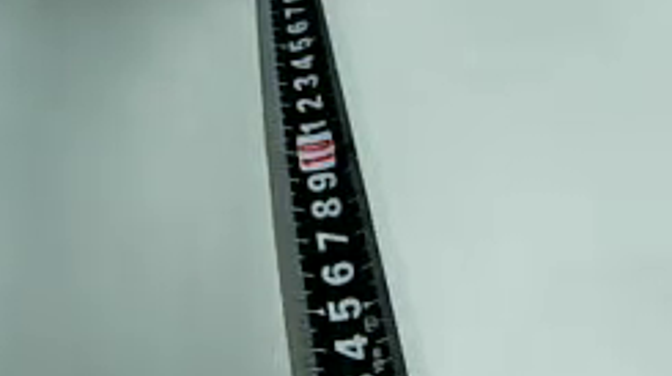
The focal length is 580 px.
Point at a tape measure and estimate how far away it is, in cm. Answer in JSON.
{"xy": [352, 369], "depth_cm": 13.3}
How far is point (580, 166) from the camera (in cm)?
17.1
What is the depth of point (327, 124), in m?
0.178
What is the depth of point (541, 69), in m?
0.193
